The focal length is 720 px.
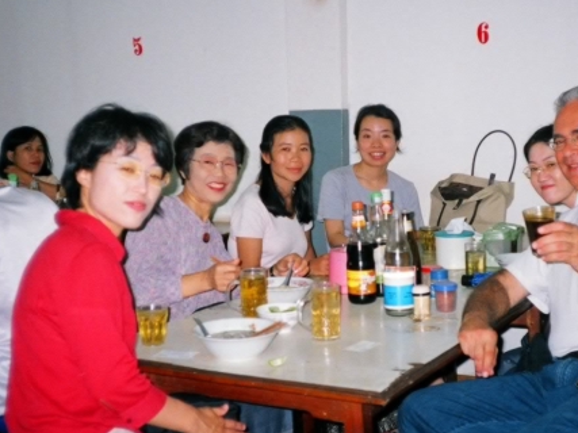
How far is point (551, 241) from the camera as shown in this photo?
6.05ft

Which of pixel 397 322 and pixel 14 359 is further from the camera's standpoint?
pixel 397 322

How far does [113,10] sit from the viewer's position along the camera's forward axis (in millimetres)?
5231

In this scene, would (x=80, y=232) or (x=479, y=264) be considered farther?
(x=479, y=264)

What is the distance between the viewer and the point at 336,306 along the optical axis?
2137 millimetres

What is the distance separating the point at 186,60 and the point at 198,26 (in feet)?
0.80

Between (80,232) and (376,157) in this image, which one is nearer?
(80,232)

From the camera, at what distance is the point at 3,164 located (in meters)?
4.78

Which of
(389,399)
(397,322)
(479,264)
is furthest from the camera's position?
(479,264)

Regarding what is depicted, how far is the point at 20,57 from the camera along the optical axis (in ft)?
18.6

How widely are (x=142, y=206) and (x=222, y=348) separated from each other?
17.1 inches

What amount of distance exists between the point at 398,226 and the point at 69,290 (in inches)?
63.7

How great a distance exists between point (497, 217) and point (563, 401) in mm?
1872

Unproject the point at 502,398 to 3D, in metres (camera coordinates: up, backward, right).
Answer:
(-0.55, -2.12, 0.64)

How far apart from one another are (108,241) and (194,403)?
0.64 meters

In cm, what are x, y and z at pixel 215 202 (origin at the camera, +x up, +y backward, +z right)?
(6, -284, -28)

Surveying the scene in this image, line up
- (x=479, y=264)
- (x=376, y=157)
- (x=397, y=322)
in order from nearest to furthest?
(x=397, y=322), (x=479, y=264), (x=376, y=157)

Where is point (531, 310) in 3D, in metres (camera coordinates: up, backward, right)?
(-0.35, -2.64, 0.91)

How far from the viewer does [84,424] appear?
64.8 inches

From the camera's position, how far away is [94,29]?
17.5 feet

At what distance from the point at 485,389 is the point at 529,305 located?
1.62 feet

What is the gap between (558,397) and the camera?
6.71 ft

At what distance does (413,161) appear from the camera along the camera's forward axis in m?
4.32
